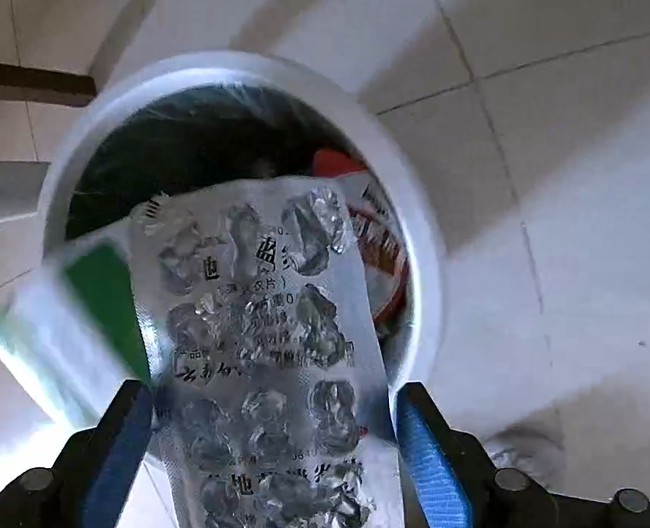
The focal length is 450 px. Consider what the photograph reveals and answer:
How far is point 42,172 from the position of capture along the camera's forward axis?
36.0 centimetres

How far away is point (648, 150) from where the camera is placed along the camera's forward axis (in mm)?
367

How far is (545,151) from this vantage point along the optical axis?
40.2 cm

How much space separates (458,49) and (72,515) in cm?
47.0

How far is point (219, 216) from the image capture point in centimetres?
12.2

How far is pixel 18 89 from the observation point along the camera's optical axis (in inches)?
16.42

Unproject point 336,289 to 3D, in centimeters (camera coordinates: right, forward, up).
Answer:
(0.3, 12.4, -0.7)

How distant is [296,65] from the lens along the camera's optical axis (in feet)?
0.610

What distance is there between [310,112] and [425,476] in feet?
0.573

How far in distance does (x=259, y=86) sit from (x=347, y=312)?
13.4cm

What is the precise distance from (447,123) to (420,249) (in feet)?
0.938

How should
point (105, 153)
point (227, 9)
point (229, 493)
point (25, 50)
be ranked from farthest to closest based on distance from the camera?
1. point (25, 50)
2. point (227, 9)
3. point (105, 153)
4. point (229, 493)

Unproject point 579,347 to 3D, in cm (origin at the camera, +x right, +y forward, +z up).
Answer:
(27.3, 42.0, -8.5)

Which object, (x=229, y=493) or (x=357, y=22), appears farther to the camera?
(x=357, y=22)

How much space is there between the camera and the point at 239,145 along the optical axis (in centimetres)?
30.4

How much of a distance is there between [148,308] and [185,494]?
0.054 metres

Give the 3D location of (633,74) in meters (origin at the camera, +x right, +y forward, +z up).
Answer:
(0.326, 0.357, 0.194)

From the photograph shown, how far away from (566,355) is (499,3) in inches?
14.55

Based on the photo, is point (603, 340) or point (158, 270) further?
point (603, 340)

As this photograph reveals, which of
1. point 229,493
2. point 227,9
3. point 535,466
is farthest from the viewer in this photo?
point 227,9

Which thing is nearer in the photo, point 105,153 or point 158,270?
point 158,270

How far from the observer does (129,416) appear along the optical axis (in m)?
0.095

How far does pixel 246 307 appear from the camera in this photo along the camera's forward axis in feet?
0.390
